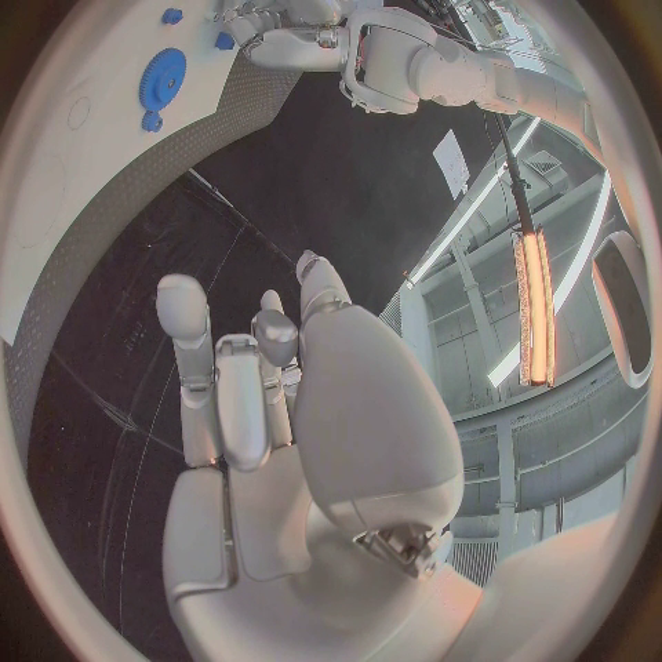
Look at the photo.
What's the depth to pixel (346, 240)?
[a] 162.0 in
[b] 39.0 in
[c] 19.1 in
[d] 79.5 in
b
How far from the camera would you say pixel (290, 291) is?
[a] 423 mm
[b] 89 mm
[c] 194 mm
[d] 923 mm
d
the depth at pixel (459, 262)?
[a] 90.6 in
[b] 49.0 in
a
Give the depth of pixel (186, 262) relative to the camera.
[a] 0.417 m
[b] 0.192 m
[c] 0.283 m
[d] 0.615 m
d
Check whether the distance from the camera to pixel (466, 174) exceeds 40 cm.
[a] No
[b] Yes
b
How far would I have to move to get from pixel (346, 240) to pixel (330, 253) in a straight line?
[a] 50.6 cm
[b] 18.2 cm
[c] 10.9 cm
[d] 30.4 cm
c
